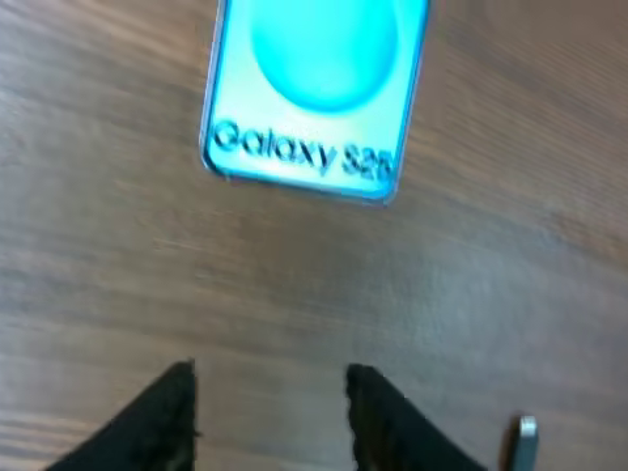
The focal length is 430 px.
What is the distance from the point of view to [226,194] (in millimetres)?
144

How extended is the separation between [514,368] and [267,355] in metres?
0.118

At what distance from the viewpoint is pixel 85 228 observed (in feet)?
0.425

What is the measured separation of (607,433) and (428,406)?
112 mm

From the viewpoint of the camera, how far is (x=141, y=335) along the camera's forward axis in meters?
0.140

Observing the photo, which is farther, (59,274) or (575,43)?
(575,43)

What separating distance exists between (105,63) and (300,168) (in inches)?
2.72

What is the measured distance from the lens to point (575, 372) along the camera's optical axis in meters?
0.213

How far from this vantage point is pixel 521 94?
181 millimetres

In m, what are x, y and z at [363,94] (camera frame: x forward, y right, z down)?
(0.148, 0.017, -0.049)

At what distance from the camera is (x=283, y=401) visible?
16.2cm

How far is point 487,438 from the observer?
200 mm

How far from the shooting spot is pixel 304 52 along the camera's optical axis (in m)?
0.140

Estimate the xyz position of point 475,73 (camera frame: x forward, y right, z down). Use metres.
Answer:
(0.172, 0.063, -0.064)

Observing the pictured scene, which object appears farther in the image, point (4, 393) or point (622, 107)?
point (622, 107)

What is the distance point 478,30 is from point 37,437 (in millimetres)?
217

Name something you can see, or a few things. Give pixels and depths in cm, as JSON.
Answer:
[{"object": "phone", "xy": [318, 92], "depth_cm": 14.3}]
